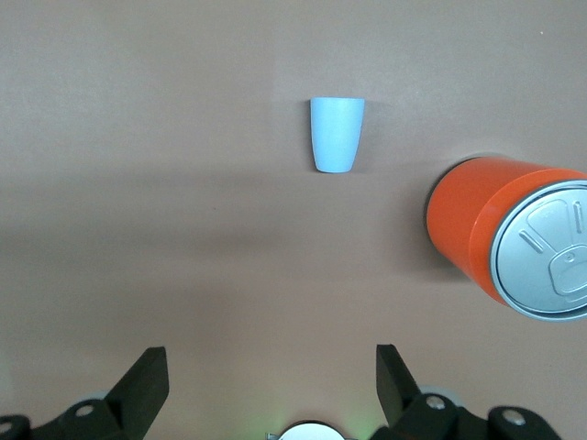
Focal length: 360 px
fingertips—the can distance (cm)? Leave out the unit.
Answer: 32.7
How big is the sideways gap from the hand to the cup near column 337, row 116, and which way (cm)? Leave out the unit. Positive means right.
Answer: +7.1
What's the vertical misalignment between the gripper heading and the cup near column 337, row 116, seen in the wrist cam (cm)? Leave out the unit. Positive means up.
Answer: +16.5
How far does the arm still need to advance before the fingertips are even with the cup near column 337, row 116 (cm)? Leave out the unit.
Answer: 34.4
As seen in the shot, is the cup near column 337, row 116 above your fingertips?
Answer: yes
